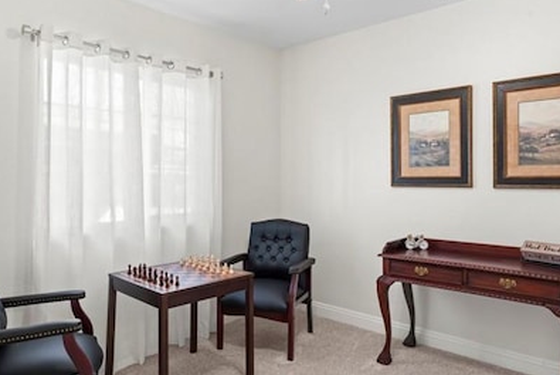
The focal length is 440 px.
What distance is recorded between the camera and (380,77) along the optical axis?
12.1 ft

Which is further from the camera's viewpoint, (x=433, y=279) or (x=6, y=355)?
(x=433, y=279)

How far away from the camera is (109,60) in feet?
9.73

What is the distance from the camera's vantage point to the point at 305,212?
14.0ft

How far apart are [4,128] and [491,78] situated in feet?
10.5

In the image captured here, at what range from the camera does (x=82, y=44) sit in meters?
2.83

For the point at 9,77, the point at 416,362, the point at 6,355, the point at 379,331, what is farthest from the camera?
the point at 379,331

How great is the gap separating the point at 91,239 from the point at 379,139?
93.2 inches

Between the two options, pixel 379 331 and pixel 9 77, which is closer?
pixel 9 77

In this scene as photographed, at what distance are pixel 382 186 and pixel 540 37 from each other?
1.54 metres

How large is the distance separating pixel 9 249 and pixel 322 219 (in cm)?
251

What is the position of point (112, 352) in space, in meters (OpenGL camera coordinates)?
(-1.08, -1.06, -2.83)

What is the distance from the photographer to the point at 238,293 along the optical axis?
3.12m

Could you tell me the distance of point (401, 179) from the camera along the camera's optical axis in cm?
355

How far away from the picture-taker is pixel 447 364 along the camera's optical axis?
3076 millimetres

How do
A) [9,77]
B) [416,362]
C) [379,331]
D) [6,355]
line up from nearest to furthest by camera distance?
[6,355], [9,77], [416,362], [379,331]

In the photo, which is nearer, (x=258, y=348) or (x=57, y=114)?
(x=57, y=114)

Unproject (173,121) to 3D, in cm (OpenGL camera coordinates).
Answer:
(-83, 52, -341)

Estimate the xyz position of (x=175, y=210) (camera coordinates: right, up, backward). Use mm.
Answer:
(-825, -182, -3438)

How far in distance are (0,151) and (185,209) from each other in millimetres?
1333

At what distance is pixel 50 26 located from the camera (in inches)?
107

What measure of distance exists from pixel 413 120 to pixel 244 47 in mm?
1710

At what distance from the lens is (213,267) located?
3002mm
